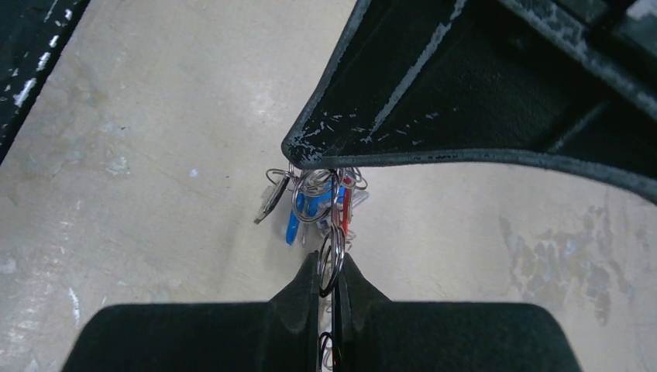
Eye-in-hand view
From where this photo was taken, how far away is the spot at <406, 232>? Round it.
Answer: About 11 inches
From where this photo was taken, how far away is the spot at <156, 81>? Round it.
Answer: About 9 inches
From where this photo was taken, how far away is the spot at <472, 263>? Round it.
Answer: About 12 inches
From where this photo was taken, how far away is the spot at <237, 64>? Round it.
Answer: About 10 inches
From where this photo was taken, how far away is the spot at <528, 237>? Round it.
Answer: About 13 inches
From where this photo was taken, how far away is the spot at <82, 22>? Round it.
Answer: About 8 inches
